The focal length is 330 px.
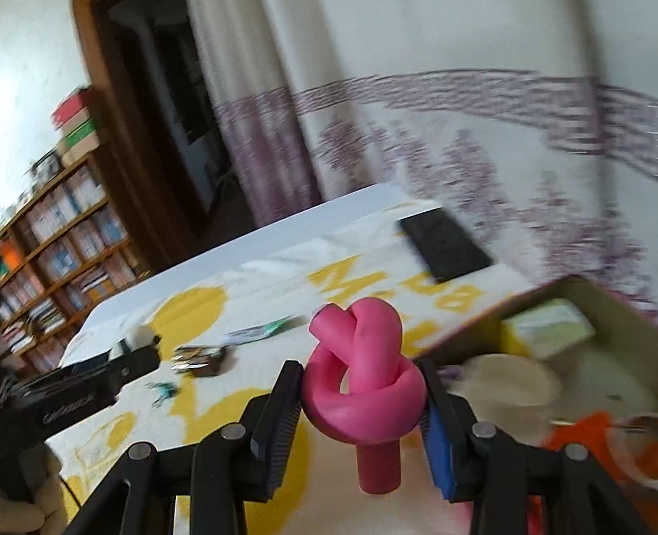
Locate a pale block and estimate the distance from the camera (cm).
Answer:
(548, 330), 18.5 cm

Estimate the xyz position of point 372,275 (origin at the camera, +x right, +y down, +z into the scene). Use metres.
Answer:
(0.053, 0.010, 0.393)

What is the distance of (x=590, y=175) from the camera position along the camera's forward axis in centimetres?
14.8

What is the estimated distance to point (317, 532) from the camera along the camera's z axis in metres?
0.163

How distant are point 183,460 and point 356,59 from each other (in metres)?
0.586

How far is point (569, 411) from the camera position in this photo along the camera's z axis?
16.8cm

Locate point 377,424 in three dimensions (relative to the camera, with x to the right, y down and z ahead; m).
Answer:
(0.014, 0.046, 0.086)

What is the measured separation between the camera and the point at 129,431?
28.8 cm

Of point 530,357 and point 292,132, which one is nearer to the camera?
point 530,357

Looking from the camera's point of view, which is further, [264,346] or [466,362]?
[264,346]

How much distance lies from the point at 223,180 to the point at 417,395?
12.468 ft

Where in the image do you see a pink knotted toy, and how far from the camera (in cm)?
(363, 385), 9.7 cm

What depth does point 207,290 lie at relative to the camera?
50.5 centimetres

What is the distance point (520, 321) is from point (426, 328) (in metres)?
0.103

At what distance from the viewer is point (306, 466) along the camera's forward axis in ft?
0.694

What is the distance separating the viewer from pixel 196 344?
1.290 ft

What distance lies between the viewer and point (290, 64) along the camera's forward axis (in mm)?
574

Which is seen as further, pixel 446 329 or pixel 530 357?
pixel 446 329

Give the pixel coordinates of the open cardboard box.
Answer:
(640, 322)

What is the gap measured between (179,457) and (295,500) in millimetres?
169
